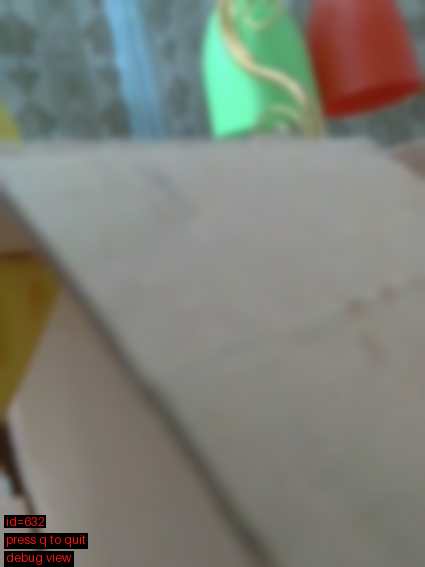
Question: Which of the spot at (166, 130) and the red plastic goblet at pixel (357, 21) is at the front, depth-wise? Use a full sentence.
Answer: When the spot at (166, 130) and the red plastic goblet at pixel (357, 21) are compared by distance to the camera, the closer is the red plastic goblet at pixel (357, 21).

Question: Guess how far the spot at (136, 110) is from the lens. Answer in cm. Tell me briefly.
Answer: The spot at (136, 110) is at a depth of 81.3 cm.

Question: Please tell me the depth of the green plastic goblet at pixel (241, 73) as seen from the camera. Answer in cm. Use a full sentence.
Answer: Along the camera's viewing axis, the green plastic goblet at pixel (241, 73) is 32.4 cm out.

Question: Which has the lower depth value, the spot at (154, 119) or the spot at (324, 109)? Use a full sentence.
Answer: Depth-wise, of the spot at (154, 119) and the spot at (324, 109), the nearer is the spot at (324, 109).

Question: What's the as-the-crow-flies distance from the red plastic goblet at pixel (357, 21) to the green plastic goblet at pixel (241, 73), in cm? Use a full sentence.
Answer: A string stretched from the red plastic goblet at pixel (357, 21) to the green plastic goblet at pixel (241, 73) would measure 10.5 cm.

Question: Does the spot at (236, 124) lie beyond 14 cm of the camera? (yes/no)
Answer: Yes

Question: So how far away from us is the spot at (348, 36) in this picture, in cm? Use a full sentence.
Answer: From the look of it, the spot at (348, 36) is 35.5 cm from the camera.

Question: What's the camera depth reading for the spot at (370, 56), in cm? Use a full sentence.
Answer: Looking through the camera, the spot at (370, 56) is about 35.1 cm away.

